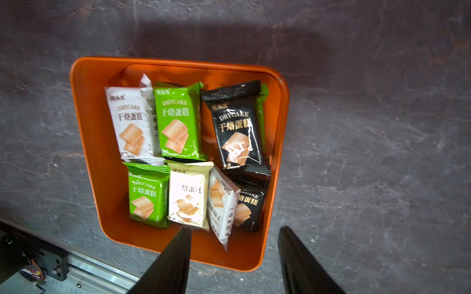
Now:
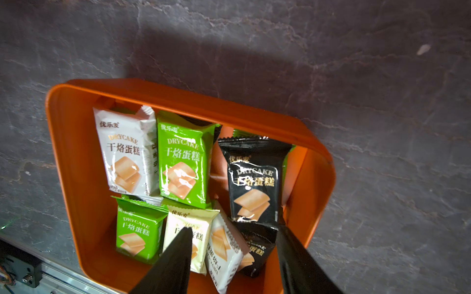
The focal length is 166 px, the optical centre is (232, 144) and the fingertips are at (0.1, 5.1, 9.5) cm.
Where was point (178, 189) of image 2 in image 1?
[175, 145]
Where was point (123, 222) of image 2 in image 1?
[134, 187]
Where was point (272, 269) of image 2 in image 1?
[266, 213]
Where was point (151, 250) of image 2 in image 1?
[160, 212]
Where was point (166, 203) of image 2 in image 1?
[167, 162]
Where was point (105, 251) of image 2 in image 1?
[121, 217]
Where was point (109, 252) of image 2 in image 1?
[124, 218]
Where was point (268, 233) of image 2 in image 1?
[258, 181]
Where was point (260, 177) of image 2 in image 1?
[238, 119]
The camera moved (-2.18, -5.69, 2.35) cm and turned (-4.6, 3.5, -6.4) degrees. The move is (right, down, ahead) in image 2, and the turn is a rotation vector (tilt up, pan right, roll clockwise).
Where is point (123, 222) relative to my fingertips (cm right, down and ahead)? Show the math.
Same point in image 1: (134, 187)
Lens distortion: small
Without the rotation = (134, 187) rotated by (4.6, -3.5, 6.4) degrees = (118, 163)
Shift in y = 163 - 222 = -59 px
Pixels from centre = 163 - 144 = 19 px
Depth = (focal length * move down - pixels from centre * move ahead) / shift = (166 * (-5.69) - 19 * 2.35) / (-59) = (-944.54 - 44.65) / (-59) = -989.19 / (-59) = 16.8 cm
Right of the camera ≈ -11.1 cm
Down from the camera ≈ 7.5 cm
Offset = (right, down, depth) - fingertips = (-11.1, 7.5, 16.8) - (0.1, 5.1, 9.5) = (-11.2, 2.4, 7.3) cm
Between the fingers? no
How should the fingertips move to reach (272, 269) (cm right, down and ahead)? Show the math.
Same point in image 1: (266, 213)
Lens distortion: small
Without the rotation = (266, 213) rotated by (4.6, -3.5, 6.4) degrees = (248, 200)
Shift in y = 200 - 269 = -69 px
Pixels from centre = 200 - 144 = 56 px
Depth = (focal length * move down - pixels from centre * move ahead) / shift = (166 * (-5.69) - 56 * 2.35) / (-69) = (-944.54 - 131.6) / (-69) = -1076.14 / (-69) = 15.6 cm
Right of the camera ≈ 3.8 cm
Down from the camera ≈ 11.0 cm
Offset = (right, down, depth) - fingertips = (3.8, 11.0, 15.6) - (0.1, 5.1, 9.5) = (3.7, 5.9, 6.1) cm
Between the fingers? no
